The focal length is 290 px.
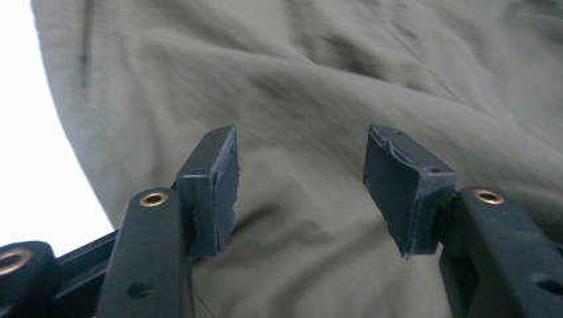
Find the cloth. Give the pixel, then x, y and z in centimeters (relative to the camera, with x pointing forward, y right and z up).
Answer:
[299, 100], at (19.1, 1.2, 3.9)

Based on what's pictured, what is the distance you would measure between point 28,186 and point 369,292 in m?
0.183

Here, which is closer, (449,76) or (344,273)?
(344,273)

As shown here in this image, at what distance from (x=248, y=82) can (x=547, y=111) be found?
23.6cm

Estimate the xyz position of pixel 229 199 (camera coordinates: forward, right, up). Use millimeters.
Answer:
(90, -16, -13)

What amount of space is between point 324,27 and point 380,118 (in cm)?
8.6

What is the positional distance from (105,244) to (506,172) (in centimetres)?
22.4

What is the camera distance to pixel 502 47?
0.809ft

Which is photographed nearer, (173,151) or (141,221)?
(141,221)

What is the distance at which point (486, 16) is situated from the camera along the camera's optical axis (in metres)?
0.257

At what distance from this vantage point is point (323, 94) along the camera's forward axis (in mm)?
196

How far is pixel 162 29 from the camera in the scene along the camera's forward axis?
193 millimetres

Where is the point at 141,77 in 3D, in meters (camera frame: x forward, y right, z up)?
(0.177, -0.086, 0.051)

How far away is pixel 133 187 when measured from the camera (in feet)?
0.495

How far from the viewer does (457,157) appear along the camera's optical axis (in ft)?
0.621

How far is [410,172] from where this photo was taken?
0.078 m

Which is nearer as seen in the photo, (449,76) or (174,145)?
(174,145)

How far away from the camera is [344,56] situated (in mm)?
213
